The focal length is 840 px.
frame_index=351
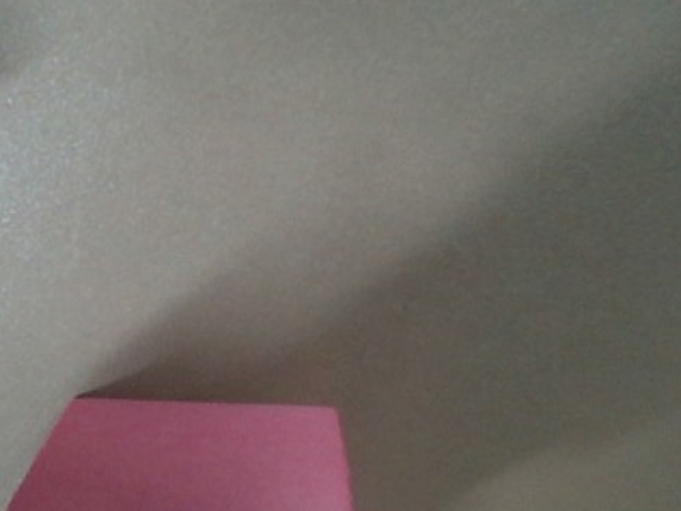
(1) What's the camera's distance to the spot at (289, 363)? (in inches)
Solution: 7
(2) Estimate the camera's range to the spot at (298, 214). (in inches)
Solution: 7
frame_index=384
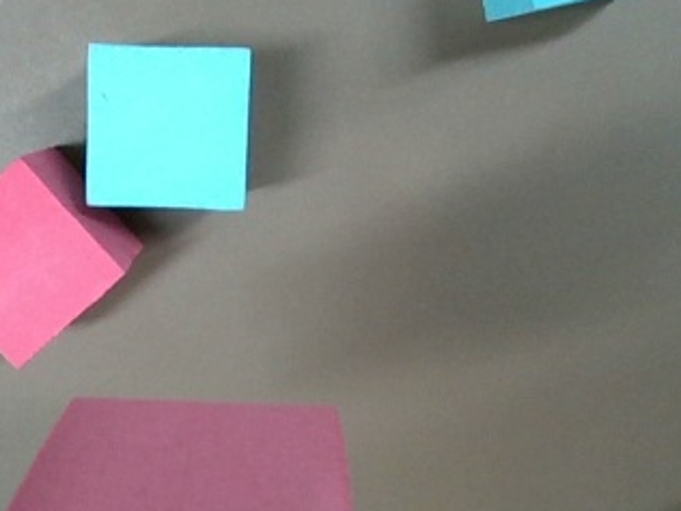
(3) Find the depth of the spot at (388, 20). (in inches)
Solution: 14
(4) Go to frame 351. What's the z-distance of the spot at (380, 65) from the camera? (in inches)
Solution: 7
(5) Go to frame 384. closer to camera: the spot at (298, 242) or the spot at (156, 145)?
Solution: spot at (156, 145)
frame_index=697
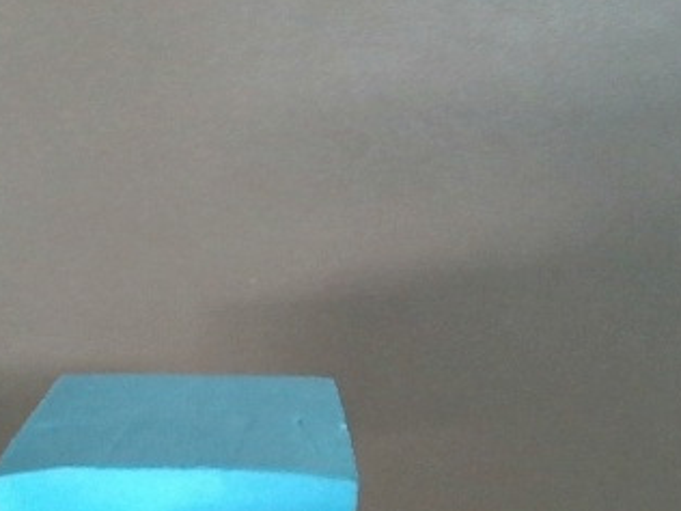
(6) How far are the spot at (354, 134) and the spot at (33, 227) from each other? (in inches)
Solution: 5
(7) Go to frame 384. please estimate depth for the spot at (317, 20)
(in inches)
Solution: 14
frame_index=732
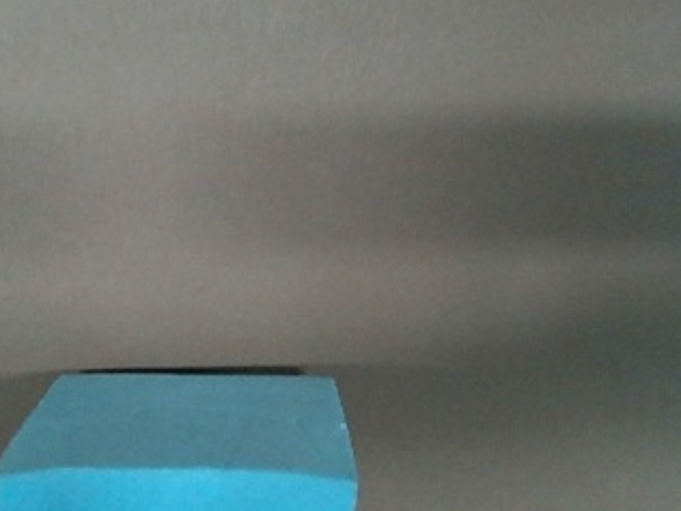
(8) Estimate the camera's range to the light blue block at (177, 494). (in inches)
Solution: 5
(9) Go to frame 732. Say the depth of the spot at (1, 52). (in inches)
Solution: 7
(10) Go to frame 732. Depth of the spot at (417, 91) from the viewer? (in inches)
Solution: 7
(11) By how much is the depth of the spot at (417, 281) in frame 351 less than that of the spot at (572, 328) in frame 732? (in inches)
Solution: 1
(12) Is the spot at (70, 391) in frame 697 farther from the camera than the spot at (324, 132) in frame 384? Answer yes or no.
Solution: No.
